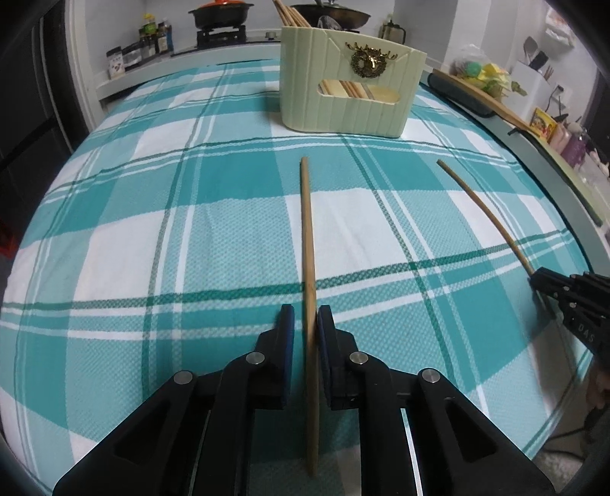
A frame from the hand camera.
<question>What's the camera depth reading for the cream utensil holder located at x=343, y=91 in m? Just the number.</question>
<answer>0.211</answer>
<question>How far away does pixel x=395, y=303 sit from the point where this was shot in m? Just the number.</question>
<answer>0.133</answer>
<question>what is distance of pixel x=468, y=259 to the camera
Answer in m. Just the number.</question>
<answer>0.158</answer>
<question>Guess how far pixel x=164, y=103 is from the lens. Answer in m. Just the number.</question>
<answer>0.310</answer>
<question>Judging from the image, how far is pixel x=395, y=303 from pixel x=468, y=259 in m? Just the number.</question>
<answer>0.086</answer>
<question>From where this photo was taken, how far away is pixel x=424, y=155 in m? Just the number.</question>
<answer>0.244</answer>
